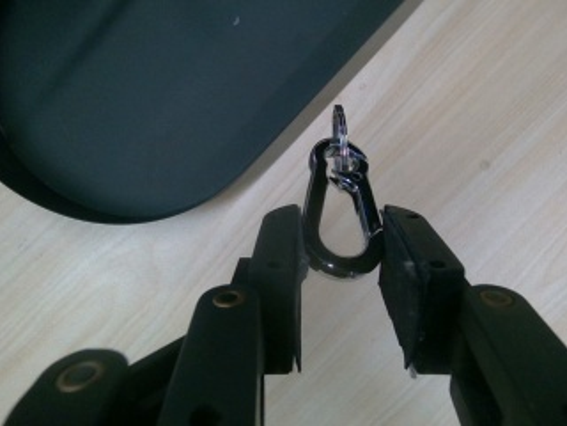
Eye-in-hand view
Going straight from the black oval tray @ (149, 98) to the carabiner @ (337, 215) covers 12.0 centimetres.
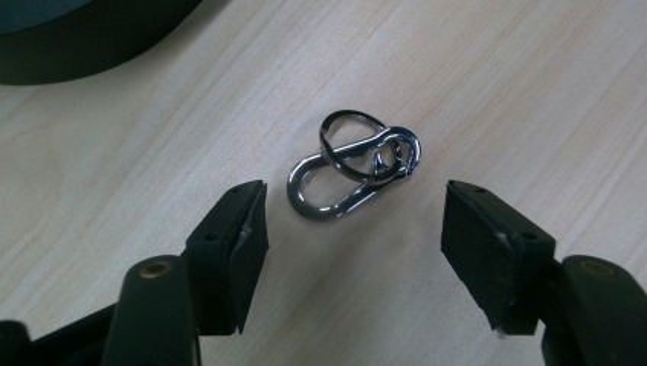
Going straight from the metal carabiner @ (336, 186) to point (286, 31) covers 6.0 centimetres.
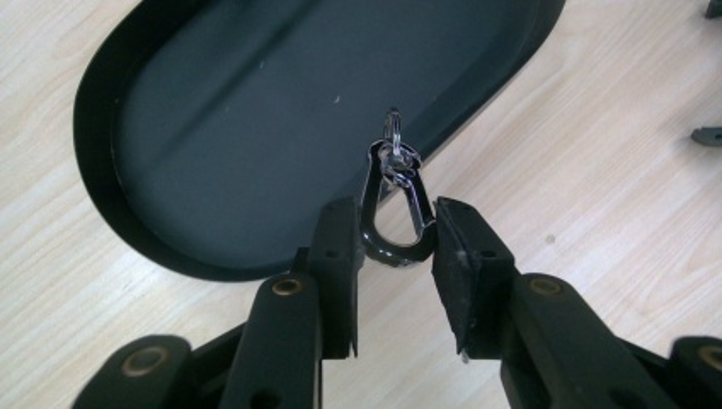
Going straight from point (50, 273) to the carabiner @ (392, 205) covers 20.4 centimetres.
